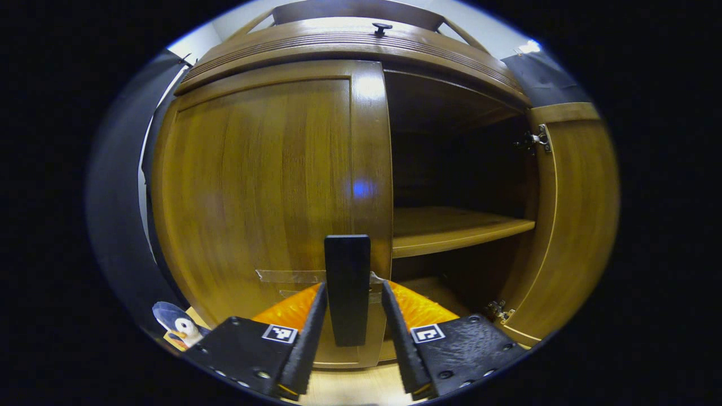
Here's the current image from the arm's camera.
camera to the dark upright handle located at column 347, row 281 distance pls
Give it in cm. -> 12.3
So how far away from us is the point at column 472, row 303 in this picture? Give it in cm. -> 31.4
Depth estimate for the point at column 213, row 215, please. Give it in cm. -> 13.1
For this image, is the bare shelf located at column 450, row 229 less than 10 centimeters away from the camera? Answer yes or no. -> no
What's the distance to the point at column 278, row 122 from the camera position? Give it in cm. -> 12.7
